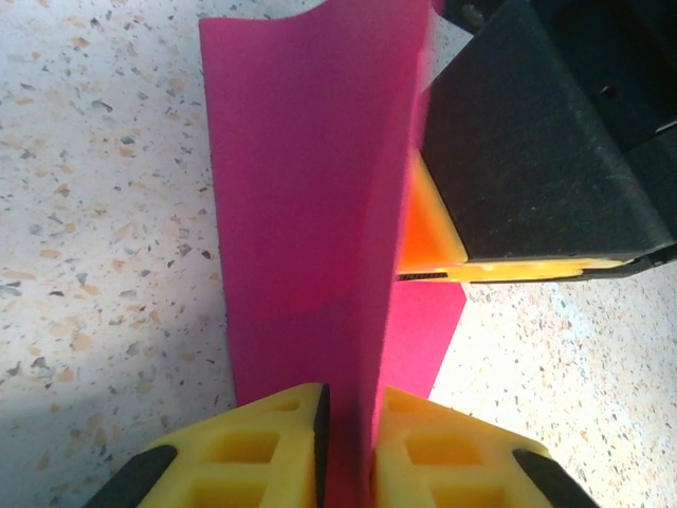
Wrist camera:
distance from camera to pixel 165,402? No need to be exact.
Around 4 in.
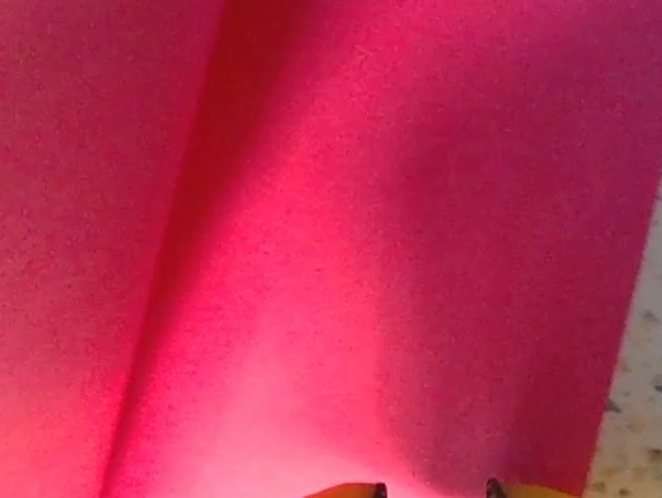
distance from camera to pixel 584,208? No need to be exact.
Around 3 in.
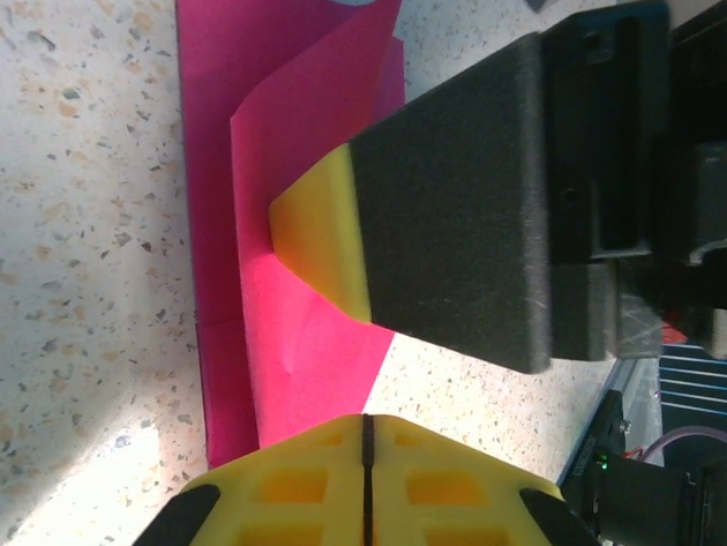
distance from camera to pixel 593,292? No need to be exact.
Around 3 in.
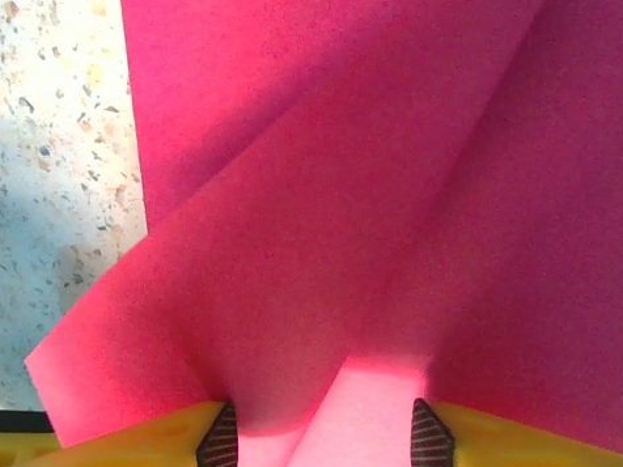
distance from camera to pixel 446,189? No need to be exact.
Around 3 in.
